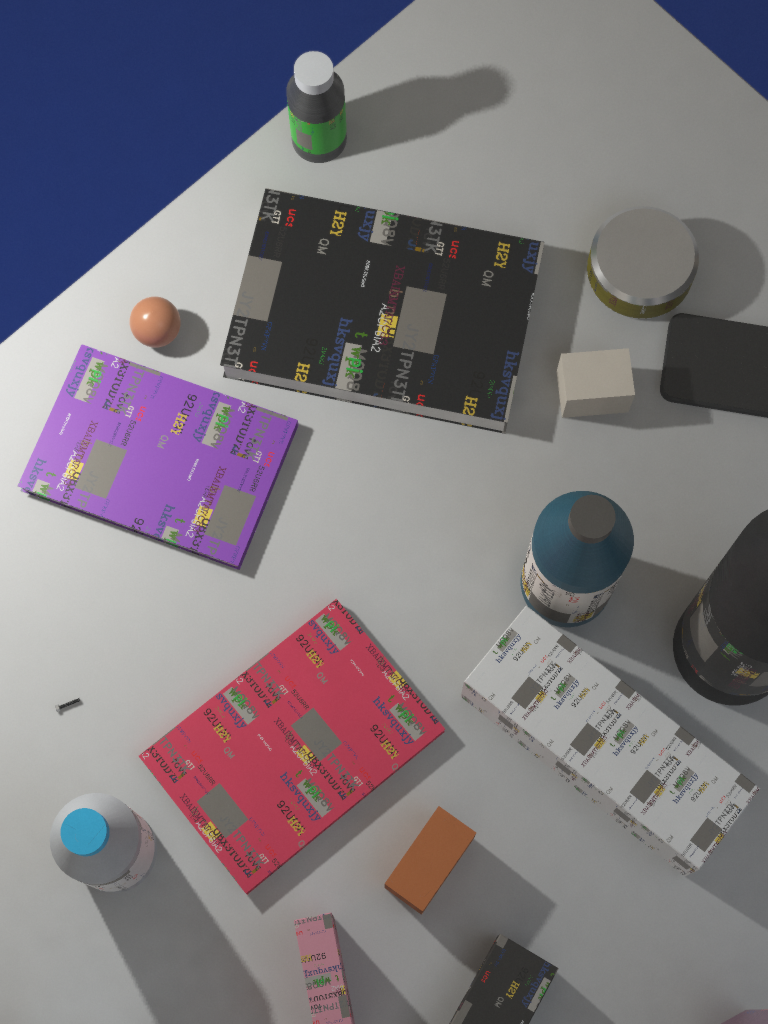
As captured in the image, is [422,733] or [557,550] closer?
[557,550]

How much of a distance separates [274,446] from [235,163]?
0.252 m

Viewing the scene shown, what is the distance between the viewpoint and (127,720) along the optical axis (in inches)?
49.99

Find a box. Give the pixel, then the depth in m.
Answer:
(608, 742), 1.201 m

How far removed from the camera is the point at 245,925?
4.027 feet

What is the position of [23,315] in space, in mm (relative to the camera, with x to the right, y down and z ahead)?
(-450, -245, 2131)

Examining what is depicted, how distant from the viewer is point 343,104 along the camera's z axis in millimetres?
1341

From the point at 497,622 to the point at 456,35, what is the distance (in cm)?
50.4

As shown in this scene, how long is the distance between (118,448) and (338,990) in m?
0.443

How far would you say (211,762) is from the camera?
1248 mm

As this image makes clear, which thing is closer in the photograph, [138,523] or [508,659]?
[508,659]

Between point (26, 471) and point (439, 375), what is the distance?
1.069ft

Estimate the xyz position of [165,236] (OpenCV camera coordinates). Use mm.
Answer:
(-177, -223, 1381)

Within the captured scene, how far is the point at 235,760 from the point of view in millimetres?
1248

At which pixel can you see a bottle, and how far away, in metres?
(576, 558), 1.152 metres

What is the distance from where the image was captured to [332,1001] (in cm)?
114.5

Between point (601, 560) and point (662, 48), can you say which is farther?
point (662, 48)

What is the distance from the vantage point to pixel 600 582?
116.7 cm

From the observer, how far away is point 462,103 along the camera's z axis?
1.414 meters
